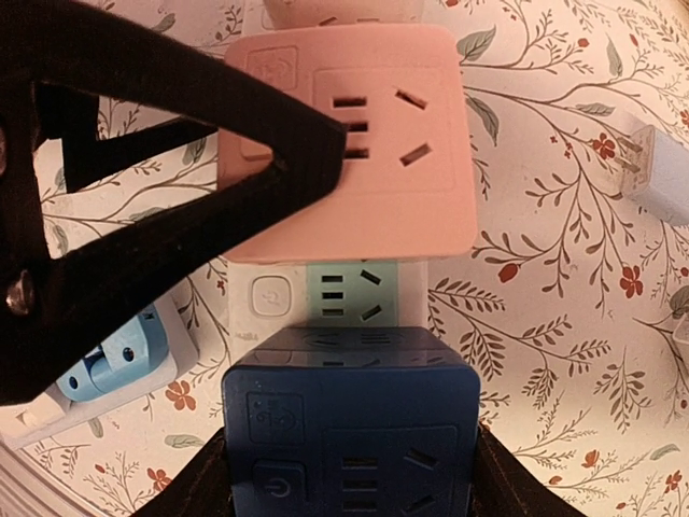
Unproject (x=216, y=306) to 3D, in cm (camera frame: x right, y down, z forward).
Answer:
(-6.3, 2.4, 17.0)

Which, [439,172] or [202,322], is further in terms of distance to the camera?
[202,322]

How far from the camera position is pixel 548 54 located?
6.49 inches

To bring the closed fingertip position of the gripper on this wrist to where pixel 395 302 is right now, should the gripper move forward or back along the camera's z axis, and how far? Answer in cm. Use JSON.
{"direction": "forward", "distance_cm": 4.2}

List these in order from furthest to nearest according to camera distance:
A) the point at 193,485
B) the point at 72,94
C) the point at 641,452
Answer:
1. the point at 641,452
2. the point at 72,94
3. the point at 193,485

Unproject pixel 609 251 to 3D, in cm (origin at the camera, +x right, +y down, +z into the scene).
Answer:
(14.0, -0.3, 16.0)

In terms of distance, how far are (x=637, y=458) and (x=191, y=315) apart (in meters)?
0.278

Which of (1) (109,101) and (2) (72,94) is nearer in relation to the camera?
(2) (72,94)

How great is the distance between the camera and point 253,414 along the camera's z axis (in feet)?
0.247

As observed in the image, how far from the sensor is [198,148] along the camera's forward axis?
0.567ft

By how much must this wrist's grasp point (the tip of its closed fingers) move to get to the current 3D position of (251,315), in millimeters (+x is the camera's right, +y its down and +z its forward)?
(-38, -30, 45)

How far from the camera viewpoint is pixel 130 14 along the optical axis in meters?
0.179

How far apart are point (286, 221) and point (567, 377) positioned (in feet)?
0.548

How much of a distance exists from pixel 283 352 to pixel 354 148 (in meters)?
0.052

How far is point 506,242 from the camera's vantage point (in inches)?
6.45

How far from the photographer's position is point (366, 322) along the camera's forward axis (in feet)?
0.446

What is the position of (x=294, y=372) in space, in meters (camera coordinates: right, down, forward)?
(-0.011, 0.025, 0.076)

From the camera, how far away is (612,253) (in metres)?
0.160

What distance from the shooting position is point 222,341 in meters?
0.169

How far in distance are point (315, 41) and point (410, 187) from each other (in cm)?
4.3

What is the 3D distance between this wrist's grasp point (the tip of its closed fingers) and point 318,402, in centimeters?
2.9

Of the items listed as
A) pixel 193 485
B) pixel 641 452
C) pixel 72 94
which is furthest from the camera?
pixel 641 452

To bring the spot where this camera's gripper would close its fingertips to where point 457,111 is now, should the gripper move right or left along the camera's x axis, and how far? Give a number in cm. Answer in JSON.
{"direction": "right", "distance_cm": 2.4}

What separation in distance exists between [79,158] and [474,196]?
136mm

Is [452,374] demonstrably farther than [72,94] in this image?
No

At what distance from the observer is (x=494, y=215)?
0.164 metres

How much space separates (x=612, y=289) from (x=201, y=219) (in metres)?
0.195
